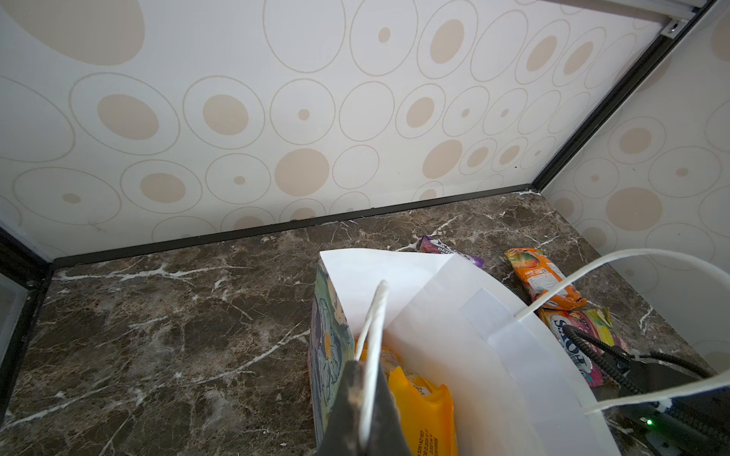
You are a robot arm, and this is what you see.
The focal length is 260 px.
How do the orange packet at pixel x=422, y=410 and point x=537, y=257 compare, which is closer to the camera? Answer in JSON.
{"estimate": "orange packet at pixel x=422, y=410"}
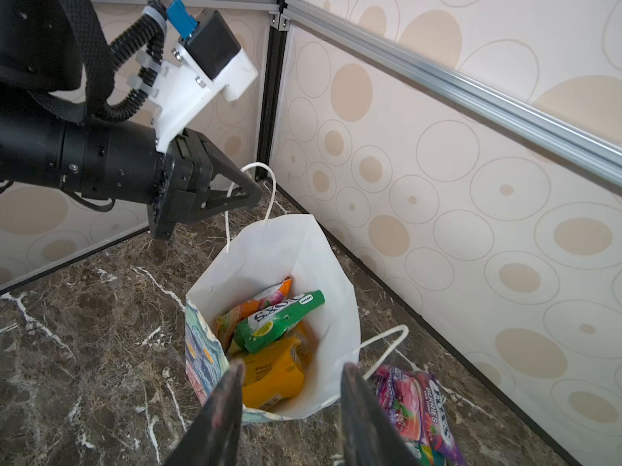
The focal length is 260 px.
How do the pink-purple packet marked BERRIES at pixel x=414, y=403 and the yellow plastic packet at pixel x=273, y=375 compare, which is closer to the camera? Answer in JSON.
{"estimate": "yellow plastic packet"}
